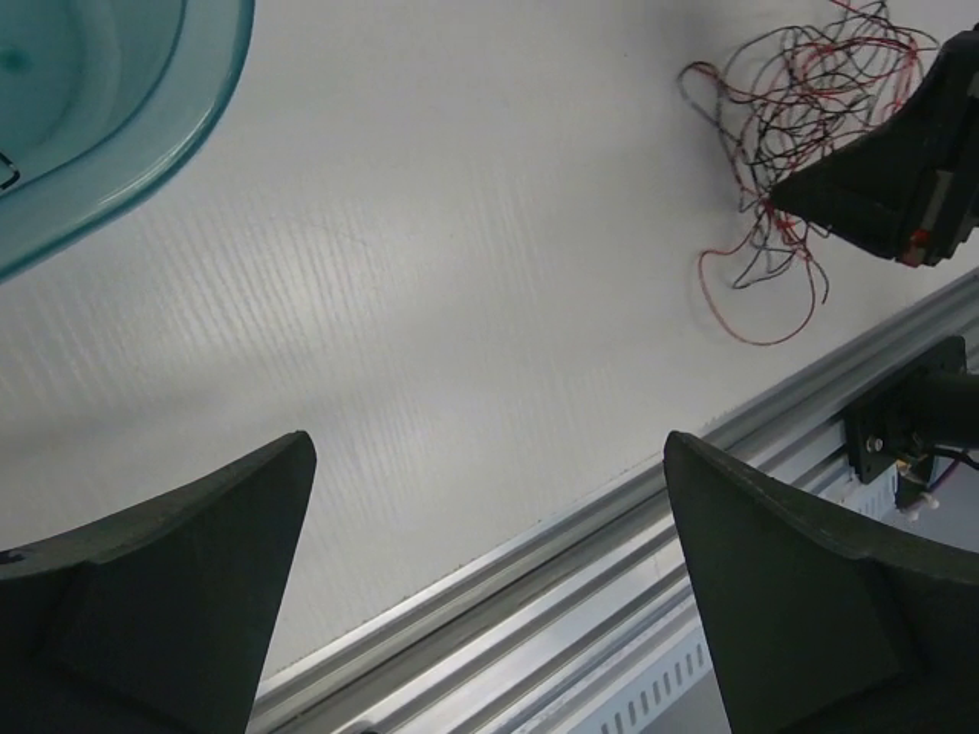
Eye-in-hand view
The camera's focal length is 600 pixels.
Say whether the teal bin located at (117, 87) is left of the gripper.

Yes

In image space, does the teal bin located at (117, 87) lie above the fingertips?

Yes.

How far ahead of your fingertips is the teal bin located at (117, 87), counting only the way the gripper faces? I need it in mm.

That'd be 121 mm.

